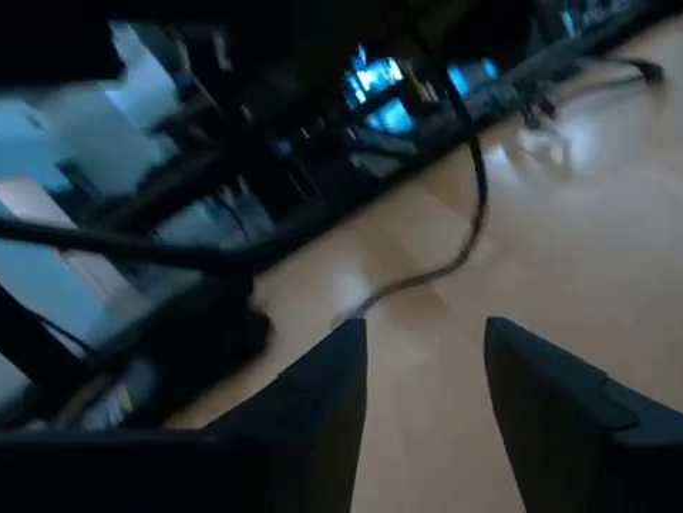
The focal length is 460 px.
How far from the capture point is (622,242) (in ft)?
0.627

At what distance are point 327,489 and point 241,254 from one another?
0.425 metres

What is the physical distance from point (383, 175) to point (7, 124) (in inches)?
187.42

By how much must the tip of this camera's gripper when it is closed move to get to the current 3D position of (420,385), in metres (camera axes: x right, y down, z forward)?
(0.013, 0.035, 0.085)

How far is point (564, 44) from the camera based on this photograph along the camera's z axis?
1.582ft

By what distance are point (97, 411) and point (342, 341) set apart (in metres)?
0.323

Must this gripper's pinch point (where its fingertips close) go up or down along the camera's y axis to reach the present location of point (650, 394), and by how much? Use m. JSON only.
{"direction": "down", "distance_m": 0.021}

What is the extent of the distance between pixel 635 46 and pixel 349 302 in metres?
0.370

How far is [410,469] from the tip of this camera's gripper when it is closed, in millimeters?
76

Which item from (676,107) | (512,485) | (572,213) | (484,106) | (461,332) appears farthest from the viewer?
(484,106)

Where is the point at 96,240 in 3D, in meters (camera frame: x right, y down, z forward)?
(-0.232, -0.016, 0.461)

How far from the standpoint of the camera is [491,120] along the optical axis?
44.4 cm

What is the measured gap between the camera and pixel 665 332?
141 mm

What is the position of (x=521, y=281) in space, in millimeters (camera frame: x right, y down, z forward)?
(86, 12, 213)

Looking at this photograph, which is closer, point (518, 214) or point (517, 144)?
point (518, 214)

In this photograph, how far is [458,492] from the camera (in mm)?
140

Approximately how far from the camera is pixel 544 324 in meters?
0.179

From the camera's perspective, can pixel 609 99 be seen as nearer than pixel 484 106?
Yes

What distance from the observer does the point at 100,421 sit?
330 millimetres

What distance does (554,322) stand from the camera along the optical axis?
0.176 metres

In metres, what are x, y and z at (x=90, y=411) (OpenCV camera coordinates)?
(-0.183, 0.113, 0.353)

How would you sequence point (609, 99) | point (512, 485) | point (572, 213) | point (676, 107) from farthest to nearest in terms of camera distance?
1. point (609, 99)
2. point (676, 107)
3. point (572, 213)
4. point (512, 485)

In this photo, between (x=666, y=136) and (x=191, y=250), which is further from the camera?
(x=191, y=250)

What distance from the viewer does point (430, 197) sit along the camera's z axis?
0.381 metres

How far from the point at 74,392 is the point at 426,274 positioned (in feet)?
1.361

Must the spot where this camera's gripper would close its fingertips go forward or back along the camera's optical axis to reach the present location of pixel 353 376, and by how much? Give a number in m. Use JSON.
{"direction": "back", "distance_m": 0.025}

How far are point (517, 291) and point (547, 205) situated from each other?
0.250ft
